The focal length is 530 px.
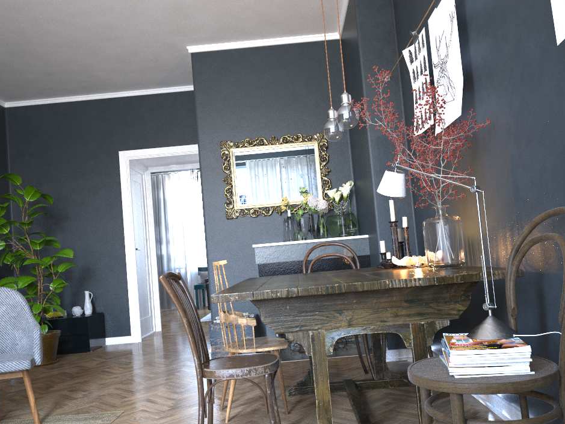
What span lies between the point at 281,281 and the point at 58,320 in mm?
4144

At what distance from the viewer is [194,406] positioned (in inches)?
124

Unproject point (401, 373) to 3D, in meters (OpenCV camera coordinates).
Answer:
(0.80, 1.08, 3.53)

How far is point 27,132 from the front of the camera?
651 cm

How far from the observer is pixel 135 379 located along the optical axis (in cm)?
409

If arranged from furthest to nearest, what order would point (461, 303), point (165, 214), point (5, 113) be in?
point (165, 214), point (5, 113), point (461, 303)

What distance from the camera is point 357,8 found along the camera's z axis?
4226 millimetres

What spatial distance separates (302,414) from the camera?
9.20ft

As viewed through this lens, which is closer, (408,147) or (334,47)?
(408,147)

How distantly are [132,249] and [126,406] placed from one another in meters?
3.23

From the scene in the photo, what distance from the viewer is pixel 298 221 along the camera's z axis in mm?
4977

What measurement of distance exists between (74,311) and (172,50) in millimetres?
3059

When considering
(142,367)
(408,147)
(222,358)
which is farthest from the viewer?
(142,367)

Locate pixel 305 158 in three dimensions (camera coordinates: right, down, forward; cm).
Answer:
(23, -52, 522)

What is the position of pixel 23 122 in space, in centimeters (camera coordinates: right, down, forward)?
(-315, -108, 652)

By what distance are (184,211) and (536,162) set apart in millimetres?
9432

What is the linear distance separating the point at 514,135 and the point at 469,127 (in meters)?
0.53

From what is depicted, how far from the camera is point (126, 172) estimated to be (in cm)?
640

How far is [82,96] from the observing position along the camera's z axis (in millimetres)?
6504

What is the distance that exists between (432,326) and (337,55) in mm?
3836

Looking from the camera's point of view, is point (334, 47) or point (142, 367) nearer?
point (142, 367)

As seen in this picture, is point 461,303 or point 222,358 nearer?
point 461,303

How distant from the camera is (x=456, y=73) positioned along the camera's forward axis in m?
2.56
